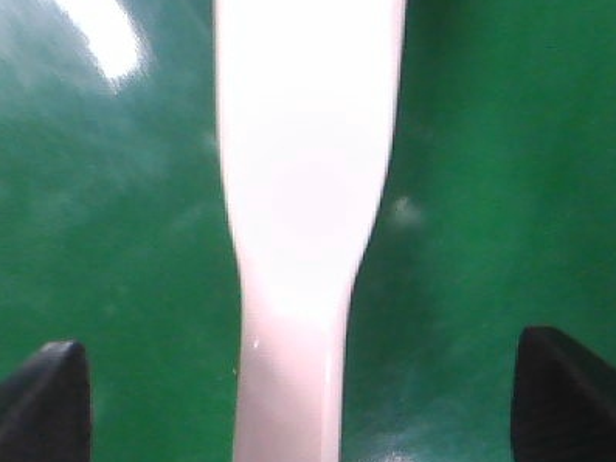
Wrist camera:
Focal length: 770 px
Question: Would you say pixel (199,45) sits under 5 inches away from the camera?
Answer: No

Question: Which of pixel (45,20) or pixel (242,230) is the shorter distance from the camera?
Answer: Pixel (242,230)

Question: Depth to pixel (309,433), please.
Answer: 6.9 inches

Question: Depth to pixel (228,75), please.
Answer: 6.8 inches

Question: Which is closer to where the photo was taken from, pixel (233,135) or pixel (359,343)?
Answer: Pixel (233,135)

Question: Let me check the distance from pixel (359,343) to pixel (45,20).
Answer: 5.2 inches

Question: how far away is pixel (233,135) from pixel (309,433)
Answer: 2.7 inches

